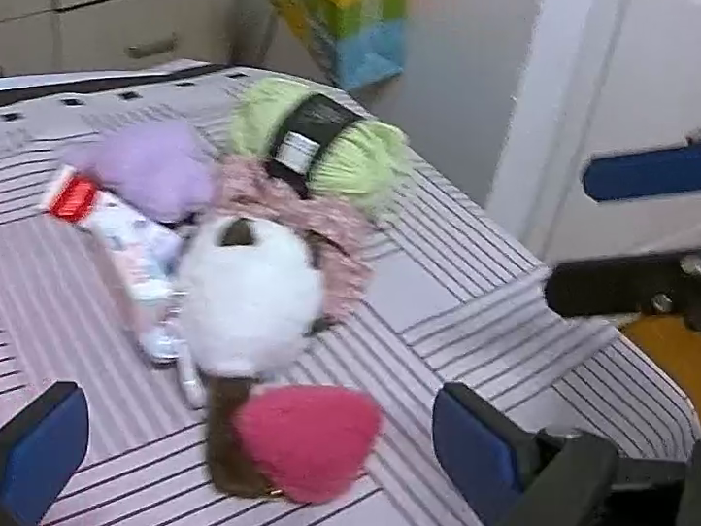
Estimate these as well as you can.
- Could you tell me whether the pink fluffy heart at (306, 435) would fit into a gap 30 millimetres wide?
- nope
